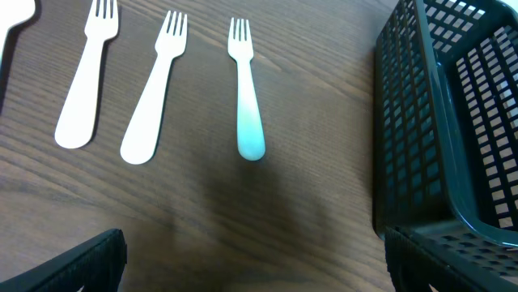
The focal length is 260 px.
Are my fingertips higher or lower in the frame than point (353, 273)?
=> higher
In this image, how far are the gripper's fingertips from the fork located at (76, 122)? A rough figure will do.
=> 170 millimetres
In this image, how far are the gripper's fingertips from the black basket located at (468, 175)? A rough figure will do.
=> 256 millimetres
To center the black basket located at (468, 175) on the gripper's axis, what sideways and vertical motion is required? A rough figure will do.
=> right: 201 millimetres / down: 64 millimetres
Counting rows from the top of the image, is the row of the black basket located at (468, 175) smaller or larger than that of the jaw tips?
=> smaller
